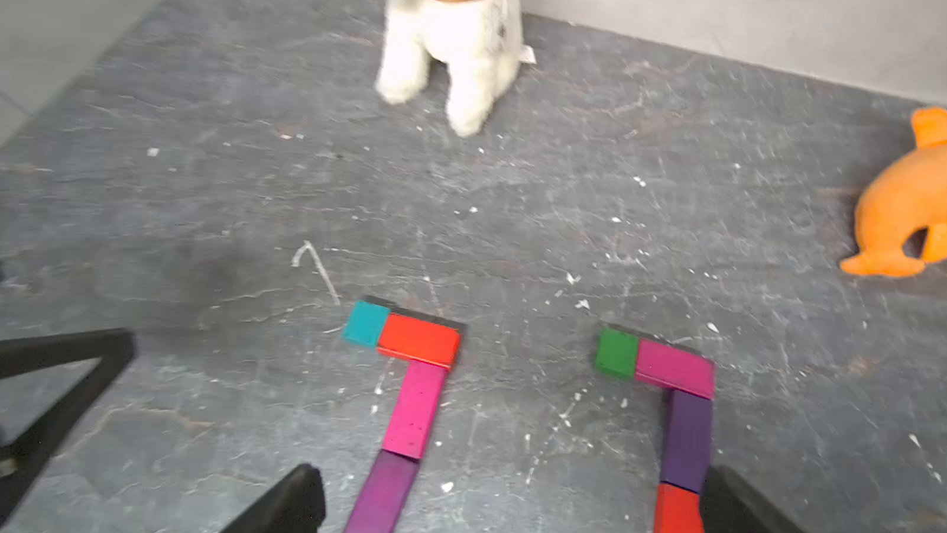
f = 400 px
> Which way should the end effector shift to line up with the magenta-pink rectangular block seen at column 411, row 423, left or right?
left
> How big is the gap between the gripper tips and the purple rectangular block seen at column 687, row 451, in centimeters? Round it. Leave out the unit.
24
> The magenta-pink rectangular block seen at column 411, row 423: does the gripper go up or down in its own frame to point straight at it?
down
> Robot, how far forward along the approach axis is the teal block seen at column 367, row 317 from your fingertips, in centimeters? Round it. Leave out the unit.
20
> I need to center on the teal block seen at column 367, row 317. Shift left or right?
left
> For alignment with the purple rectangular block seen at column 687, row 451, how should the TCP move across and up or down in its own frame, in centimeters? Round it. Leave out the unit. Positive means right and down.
(12, 15)
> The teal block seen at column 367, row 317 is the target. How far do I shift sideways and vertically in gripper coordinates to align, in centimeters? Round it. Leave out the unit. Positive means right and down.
(-12, 10)
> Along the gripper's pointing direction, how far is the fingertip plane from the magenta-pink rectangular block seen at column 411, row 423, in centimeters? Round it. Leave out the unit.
14
